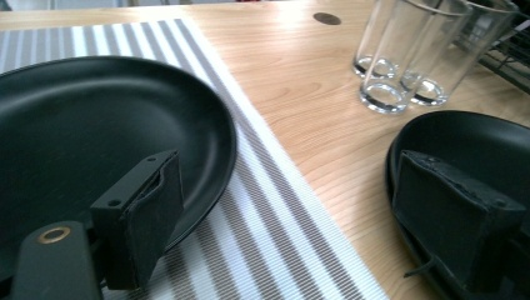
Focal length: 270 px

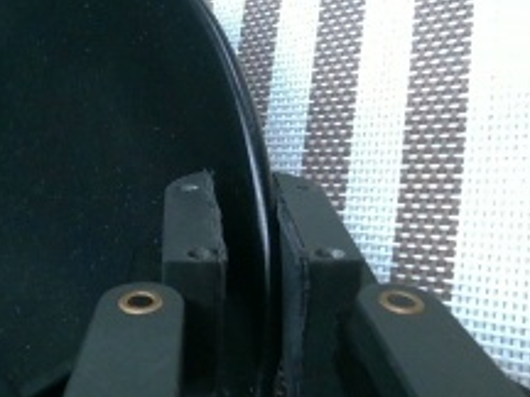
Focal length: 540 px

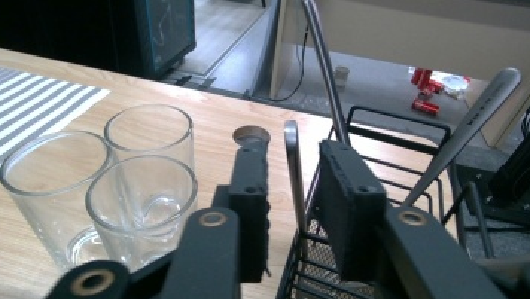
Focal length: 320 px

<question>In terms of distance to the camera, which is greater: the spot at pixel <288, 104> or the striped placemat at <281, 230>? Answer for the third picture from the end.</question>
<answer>Between the spot at pixel <288, 104> and the striped placemat at <281, 230>, the one lying at greater depth is the spot at pixel <288, 104>.</answer>
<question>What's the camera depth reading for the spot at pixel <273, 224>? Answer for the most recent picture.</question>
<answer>The spot at pixel <273, 224> appears at a camera distance of 12.5 inches.</answer>
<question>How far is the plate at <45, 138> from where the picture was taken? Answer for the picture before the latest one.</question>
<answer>The camera is separated from the plate at <45, 138> by 6.6 inches.</answer>
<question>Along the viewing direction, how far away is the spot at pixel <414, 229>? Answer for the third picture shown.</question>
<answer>The spot at pixel <414, 229> has a depth from the camera of 2.6 inches.</answer>
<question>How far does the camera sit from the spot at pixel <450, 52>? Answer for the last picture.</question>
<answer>The spot at pixel <450, 52> has a depth from the camera of 56.1 inches.</answer>
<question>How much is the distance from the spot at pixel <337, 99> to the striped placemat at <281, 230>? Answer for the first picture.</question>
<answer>The striped placemat at <281, 230> lies at a distance from the spot at pixel <337, 99> of about 7.0 inches.</answer>
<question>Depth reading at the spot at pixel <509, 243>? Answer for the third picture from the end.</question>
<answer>Relative to the camera, the spot at pixel <509, 243> sits at a depth of 2.4 inches.</answer>
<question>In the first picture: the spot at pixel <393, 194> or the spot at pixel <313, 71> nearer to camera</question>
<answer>Looking at the spot at pixel <393, 194> and the spot at pixel <313, 71>, what sits nearer the lens is the spot at pixel <393, 194>.</answer>
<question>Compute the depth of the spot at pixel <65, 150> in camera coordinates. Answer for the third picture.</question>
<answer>The camera is separated from the spot at pixel <65, 150> by 9.2 inches.</answer>
